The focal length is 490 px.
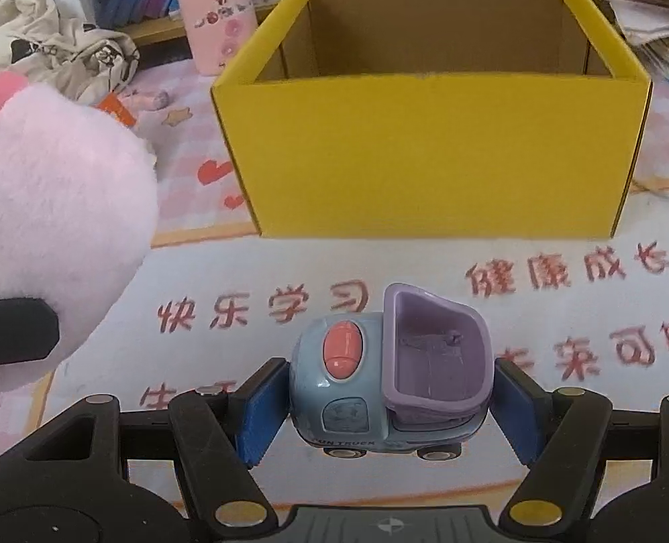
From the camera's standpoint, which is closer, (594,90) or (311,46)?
(594,90)

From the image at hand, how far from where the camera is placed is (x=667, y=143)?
1.148 ft

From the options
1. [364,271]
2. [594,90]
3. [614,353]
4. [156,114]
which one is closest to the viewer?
[594,90]

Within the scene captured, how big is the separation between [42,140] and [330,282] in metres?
0.21

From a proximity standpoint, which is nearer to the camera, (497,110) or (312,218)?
(497,110)

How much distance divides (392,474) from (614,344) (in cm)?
14.1

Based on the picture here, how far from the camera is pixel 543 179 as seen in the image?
0.27m

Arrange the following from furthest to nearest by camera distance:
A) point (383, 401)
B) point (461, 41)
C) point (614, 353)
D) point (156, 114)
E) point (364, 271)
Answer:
point (156, 114) > point (461, 41) > point (364, 271) > point (614, 353) > point (383, 401)

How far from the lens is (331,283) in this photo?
311mm

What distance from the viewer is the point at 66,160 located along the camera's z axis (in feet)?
0.41

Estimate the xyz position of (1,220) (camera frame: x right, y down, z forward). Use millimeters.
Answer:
(-95, -13, 119)

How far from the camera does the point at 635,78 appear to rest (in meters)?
0.22

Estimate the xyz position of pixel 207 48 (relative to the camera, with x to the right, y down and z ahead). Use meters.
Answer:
(-0.150, -0.251, 0.520)

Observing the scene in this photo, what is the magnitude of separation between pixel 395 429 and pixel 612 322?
19.8cm

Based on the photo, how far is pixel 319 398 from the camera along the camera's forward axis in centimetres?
12.3

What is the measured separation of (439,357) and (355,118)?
169 millimetres

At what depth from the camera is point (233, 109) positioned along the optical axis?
0.882ft

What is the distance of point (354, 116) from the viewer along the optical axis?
258 mm

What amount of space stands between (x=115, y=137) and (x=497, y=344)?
0.707ft

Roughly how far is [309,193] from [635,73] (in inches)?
8.12

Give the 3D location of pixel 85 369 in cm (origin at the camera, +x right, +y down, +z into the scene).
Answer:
(-16.4, 6.5, 29.7)

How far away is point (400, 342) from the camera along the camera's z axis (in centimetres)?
12.6
